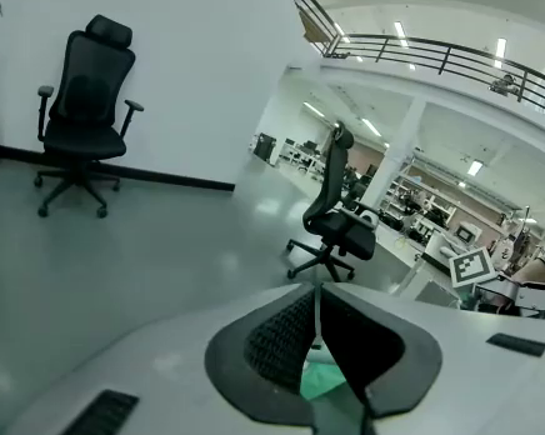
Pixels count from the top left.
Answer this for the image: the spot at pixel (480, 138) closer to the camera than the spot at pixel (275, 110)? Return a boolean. True
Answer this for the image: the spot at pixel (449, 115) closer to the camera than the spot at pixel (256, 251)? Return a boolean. False
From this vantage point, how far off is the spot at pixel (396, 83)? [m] Roughly 2.11 m.
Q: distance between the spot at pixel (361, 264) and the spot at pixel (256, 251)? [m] Roughly 1.19 m.
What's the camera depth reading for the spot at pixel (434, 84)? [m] Roughly 1.66 m.
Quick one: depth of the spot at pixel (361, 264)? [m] Roughly 1.92 m.
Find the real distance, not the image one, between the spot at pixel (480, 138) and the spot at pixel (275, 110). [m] Roughly 4.49 m.
